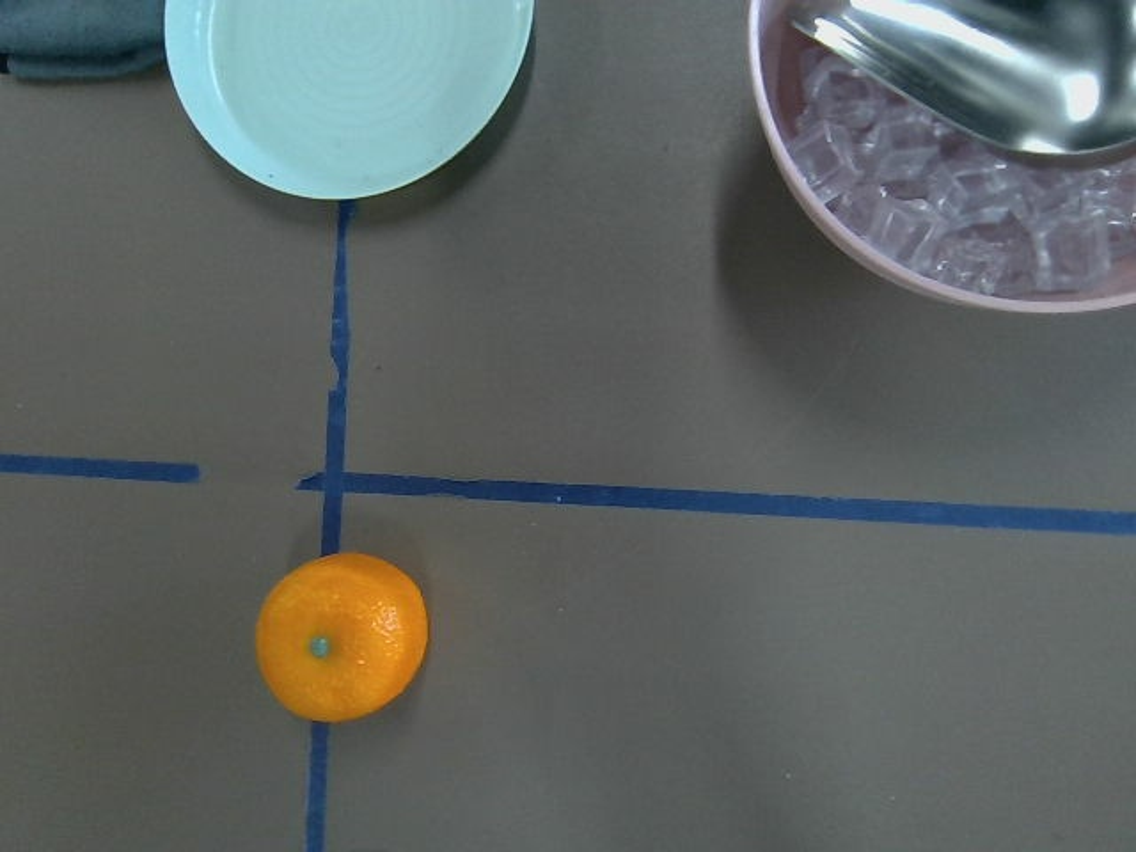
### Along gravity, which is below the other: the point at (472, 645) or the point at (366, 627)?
point at (472, 645)

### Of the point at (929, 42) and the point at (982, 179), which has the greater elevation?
point at (929, 42)

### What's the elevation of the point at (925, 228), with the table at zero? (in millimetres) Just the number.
50

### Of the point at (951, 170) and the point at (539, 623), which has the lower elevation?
point at (539, 623)

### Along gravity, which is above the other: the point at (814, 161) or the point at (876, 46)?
point at (876, 46)

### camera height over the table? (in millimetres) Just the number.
391

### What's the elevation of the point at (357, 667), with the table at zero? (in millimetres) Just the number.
51

